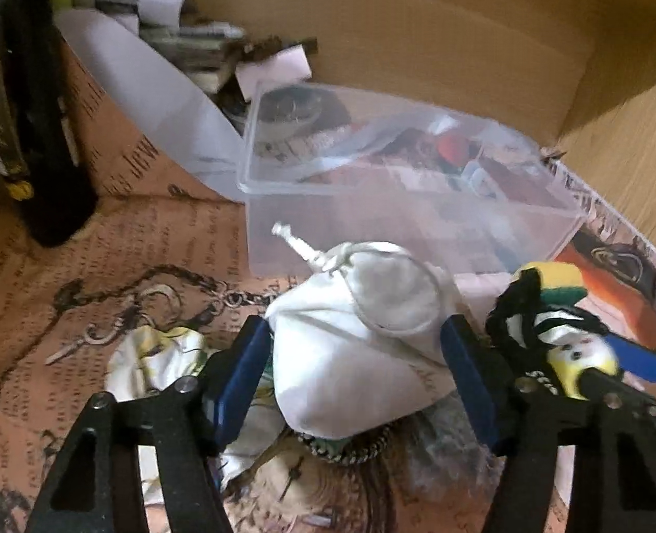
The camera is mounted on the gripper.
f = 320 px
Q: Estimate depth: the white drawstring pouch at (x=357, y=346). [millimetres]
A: 104 mm.
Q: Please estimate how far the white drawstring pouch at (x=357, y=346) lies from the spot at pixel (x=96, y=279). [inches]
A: 6.9 in.
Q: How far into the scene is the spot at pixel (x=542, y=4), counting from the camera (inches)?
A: 9.7 in.
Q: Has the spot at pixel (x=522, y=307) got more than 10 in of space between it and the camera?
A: No.
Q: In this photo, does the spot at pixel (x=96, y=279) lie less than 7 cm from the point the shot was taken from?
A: No.
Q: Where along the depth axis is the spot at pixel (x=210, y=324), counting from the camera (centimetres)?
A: 16.7 cm.
